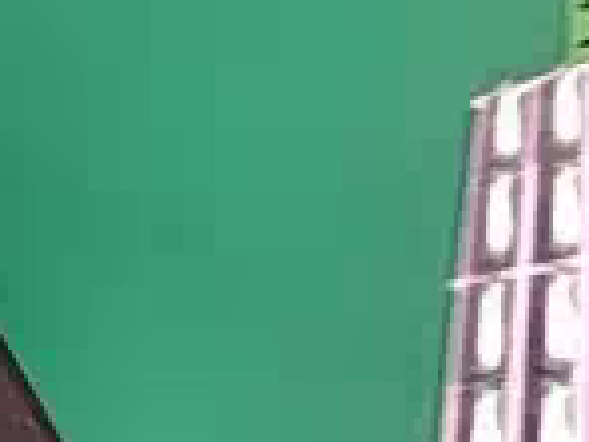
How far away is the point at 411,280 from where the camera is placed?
1.863 ft

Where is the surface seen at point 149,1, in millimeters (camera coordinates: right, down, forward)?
(-71, -105, 420)

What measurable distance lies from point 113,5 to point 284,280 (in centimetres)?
16.6

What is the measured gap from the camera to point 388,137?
1.900 ft

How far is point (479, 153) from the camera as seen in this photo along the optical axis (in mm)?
653

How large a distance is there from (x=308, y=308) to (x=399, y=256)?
0.354 feet

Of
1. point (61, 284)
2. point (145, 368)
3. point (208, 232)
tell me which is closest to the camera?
point (61, 284)

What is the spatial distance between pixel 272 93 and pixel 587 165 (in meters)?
0.23

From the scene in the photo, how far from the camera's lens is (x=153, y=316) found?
384mm

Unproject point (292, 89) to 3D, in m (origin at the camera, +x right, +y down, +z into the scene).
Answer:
(-0.002, -0.074, 0.501)

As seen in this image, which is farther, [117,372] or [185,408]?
[185,408]

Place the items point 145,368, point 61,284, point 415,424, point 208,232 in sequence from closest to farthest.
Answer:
point 61,284, point 145,368, point 208,232, point 415,424

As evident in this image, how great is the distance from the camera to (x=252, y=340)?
43.4 centimetres

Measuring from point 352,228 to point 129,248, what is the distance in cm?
18.1

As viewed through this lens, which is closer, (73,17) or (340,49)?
(73,17)

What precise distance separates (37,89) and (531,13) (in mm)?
584

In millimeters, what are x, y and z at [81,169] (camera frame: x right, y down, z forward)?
(-92, -22, 367)

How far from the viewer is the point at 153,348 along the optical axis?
0.38 meters

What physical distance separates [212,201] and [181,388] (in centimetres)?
9.6

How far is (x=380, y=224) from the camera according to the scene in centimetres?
55.0

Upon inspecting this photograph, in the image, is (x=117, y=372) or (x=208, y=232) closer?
(x=117, y=372)

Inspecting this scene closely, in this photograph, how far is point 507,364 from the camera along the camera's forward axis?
547 millimetres

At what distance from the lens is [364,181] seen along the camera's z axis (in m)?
0.55
